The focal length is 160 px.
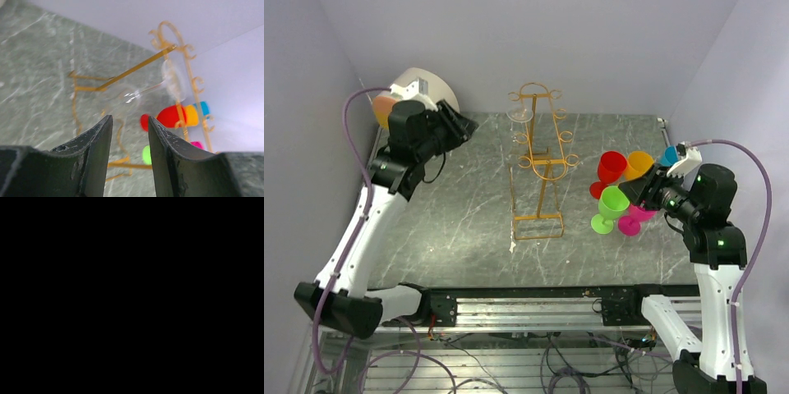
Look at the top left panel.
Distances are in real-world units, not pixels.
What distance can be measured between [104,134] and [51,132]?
1.281 ft

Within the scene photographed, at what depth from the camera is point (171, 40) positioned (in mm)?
764

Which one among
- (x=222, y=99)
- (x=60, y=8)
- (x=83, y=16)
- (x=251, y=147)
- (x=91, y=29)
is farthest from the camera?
(x=222, y=99)

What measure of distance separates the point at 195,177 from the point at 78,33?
62.0 centimetres

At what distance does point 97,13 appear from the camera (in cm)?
55.7

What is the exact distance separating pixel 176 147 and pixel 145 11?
1.956 ft

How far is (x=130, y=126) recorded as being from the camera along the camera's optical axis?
2.026 ft

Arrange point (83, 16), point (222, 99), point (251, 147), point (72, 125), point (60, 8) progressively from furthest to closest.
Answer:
point (222, 99), point (251, 147), point (83, 16), point (60, 8), point (72, 125)

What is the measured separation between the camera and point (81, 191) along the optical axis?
0.218 feet

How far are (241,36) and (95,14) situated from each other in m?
0.657

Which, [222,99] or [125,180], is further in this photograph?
[222,99]

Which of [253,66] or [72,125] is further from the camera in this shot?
[253,66]

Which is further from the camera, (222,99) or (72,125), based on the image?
(222,99)

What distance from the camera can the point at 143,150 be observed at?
0.626 m

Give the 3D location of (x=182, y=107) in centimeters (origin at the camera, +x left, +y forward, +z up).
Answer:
(-18.6, 59.0, -2.8)

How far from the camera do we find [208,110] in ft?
2.424

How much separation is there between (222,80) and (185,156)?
84.0 centimetres

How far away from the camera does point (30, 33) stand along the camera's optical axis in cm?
46.4

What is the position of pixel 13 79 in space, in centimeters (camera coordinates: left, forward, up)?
(30.0, 40.7, 5.2)

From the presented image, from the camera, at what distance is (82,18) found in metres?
0.577

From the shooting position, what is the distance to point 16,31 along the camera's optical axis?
439 mm

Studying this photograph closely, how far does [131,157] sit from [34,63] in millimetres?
437

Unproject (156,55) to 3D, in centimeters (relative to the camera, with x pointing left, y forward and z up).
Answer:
(-5.2, 33.5, 9.2)
